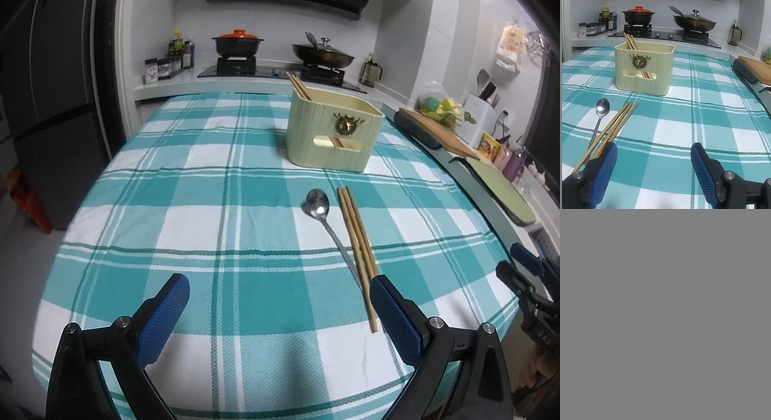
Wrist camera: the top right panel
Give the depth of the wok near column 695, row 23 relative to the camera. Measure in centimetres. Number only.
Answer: 89.6
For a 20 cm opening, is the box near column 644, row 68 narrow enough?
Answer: yes
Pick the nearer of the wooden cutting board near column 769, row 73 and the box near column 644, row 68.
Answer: box
